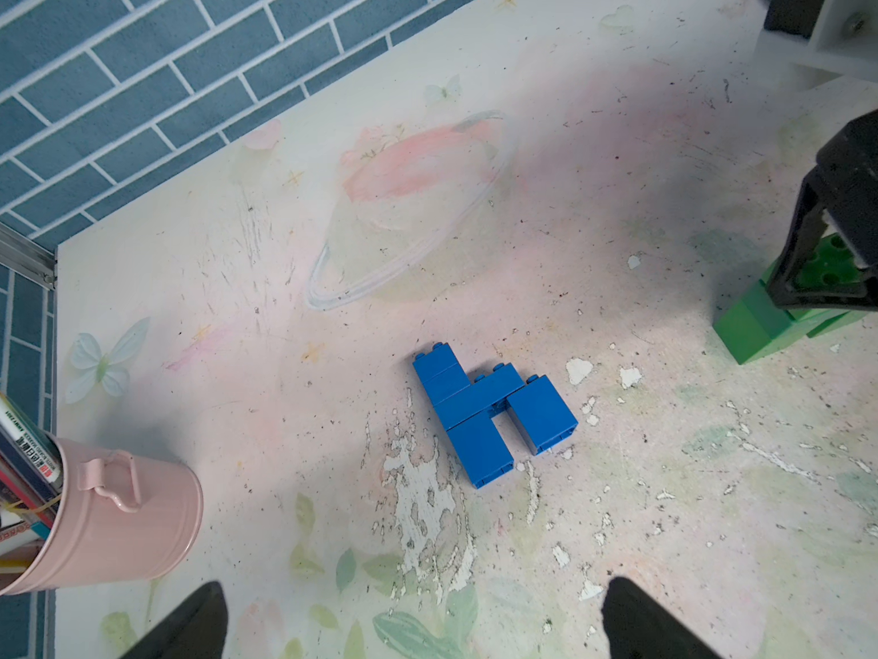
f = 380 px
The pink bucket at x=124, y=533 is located 27.0 cm from the end effector's fingertips.
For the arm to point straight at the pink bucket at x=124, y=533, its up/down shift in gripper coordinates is 12.9 cm down.
